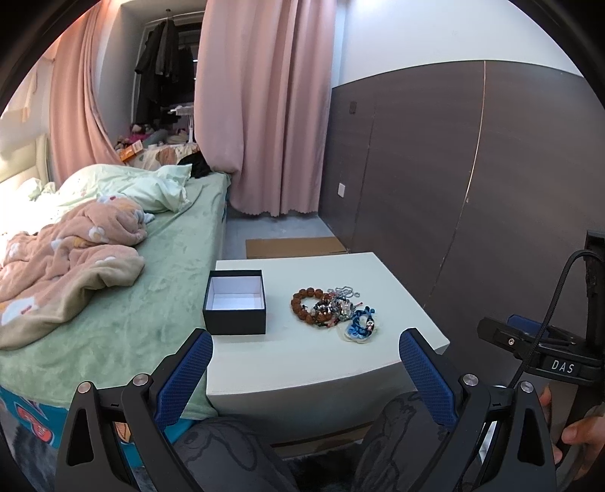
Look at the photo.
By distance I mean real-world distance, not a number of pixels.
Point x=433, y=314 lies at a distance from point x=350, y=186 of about 99.3 cm.
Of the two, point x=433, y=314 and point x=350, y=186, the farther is point x=350, y=186.
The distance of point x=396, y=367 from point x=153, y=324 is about 45.2 cm.
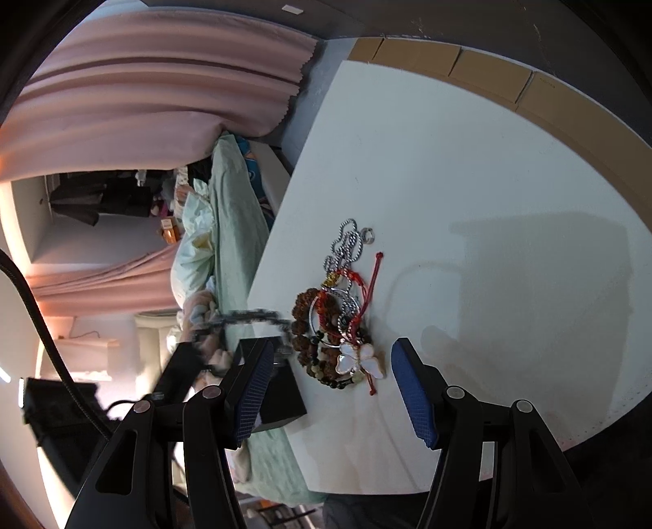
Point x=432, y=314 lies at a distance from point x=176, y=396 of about 16.1 cm.
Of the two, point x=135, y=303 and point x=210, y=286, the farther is point x=135, y=303.
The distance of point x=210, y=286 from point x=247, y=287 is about 40.0 cm.
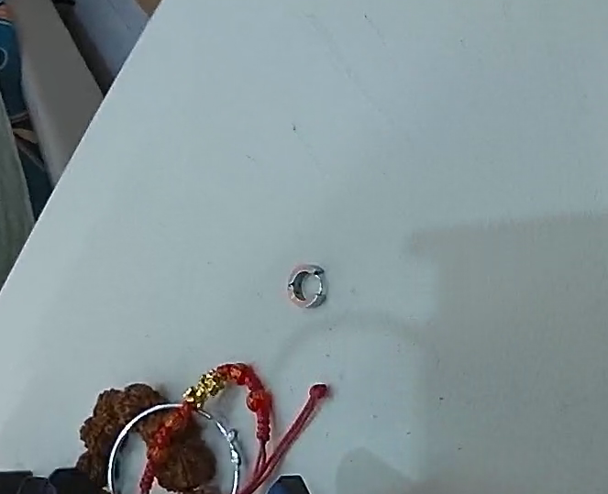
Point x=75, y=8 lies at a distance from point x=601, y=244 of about 163.1 cm.
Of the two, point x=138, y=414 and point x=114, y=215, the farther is point x=114, y=215.
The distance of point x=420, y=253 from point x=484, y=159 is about 3.0 cm.
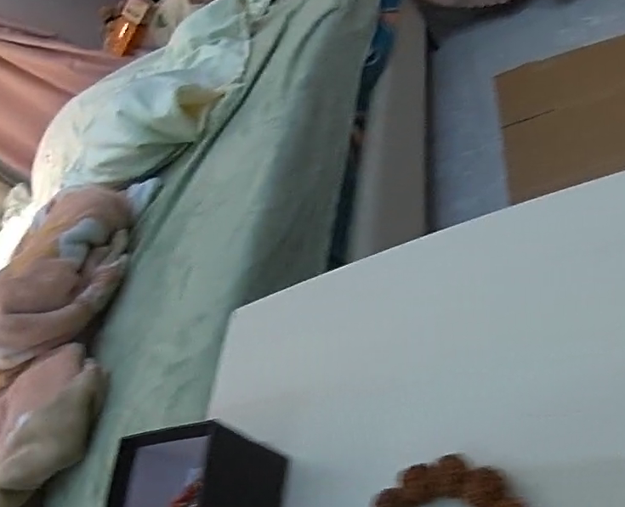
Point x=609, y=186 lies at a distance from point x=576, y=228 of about 3.3 cm.
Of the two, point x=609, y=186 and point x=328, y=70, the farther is point x=328, y=70.
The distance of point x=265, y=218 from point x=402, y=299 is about 26.0 cm.
